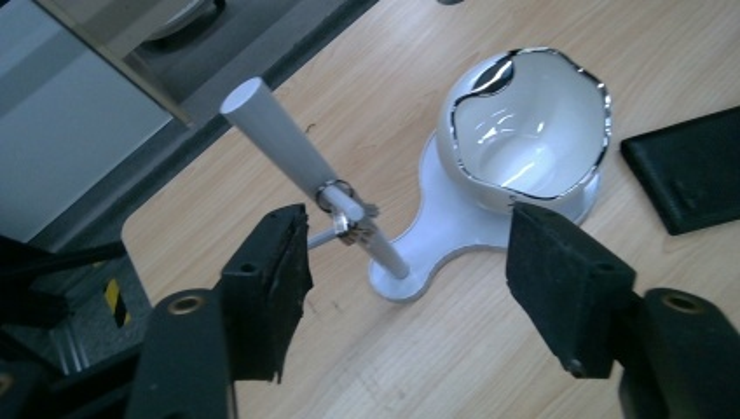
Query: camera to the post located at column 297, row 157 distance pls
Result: Looking through the camera, the post located at column 297, row 157 is about 17.1 centimetres away.
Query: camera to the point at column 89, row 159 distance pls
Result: Looking through the camera, the point at column 89, row 159 is about 127.4 centimetres away.
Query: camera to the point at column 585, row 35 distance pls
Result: Looking through the camera, the point at column 585, row 35 is about 41.8 centimetres away.
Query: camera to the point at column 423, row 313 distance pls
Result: Looking through the camera, the point at column 423, row 313 is about 34.5 centimetres away.
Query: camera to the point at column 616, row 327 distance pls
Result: Looking through the camera, the point at column 616, row 327 is about 6.9 centimetres away.
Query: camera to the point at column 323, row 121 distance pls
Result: Looking through the camera, the point at column 323, row 121 is about 47.6 centimetres away.
